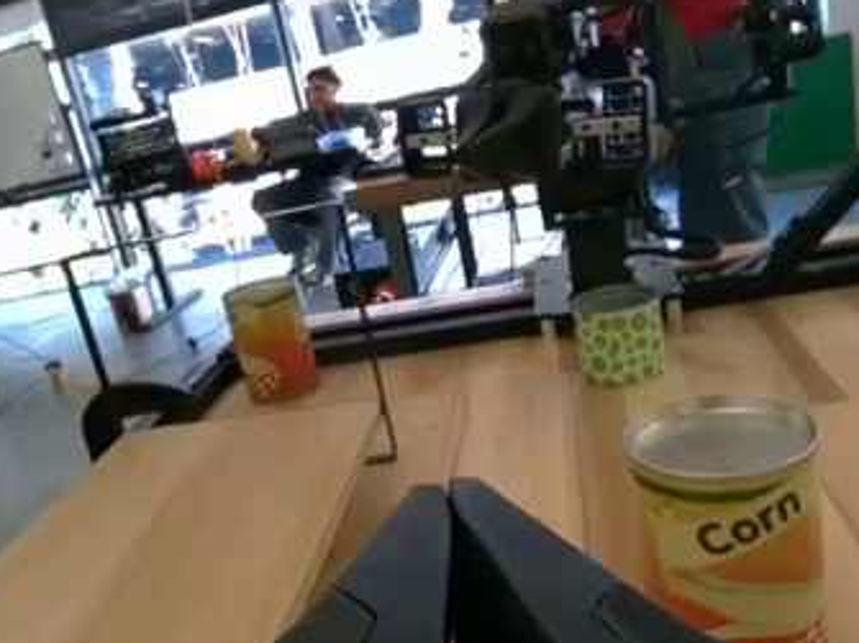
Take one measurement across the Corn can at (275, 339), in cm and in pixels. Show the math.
True size ≈ 6.2 cm
Endpoints: (238, 350), (307, 331)
Size in the image = √((307 - 238)² + (350 - 331)²) = 72 px
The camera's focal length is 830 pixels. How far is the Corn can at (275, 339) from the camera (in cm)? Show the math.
Depth = focal length × true size / size in the image = 830 × 6.2 / 72 = 71.5 cm
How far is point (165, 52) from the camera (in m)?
4.081
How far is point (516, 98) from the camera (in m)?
0.545
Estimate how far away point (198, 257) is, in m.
3.871
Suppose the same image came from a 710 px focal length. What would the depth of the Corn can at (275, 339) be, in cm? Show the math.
Depth = focal length × true size / size in the image = 710 × 6.2 / 72 = 61.1 cm
